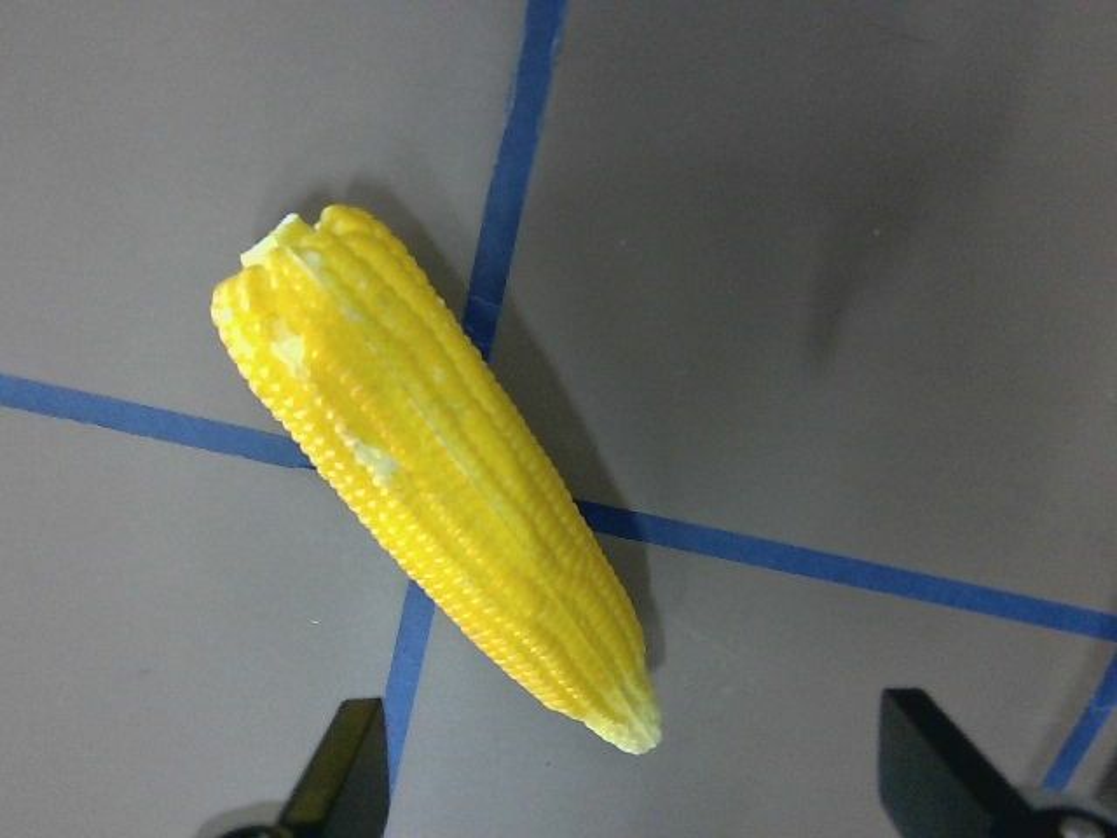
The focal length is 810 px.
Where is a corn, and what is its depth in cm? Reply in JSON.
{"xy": [335, 327], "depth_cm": 18.5}
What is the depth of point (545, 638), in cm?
22.1
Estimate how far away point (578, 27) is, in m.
0.208
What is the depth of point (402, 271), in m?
0.196
